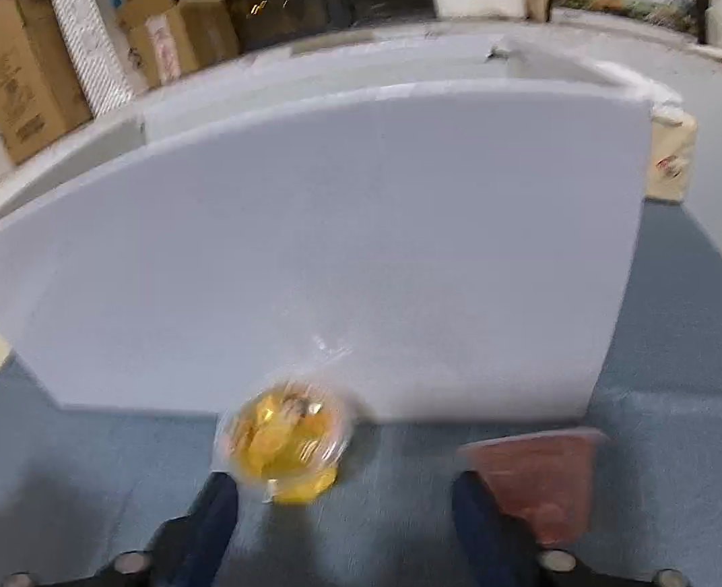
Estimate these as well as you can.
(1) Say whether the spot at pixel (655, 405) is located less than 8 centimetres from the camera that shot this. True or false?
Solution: false
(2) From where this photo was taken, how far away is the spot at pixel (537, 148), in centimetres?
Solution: It's about 8.2 centimetres away.
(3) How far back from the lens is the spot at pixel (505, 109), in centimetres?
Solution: It's 7.8 centimetres away.
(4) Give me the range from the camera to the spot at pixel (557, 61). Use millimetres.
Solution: I'd say 131 millimetres.
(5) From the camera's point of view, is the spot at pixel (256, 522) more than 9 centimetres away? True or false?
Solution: true
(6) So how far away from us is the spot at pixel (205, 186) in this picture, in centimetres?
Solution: 9.7 centimetres from the camera.
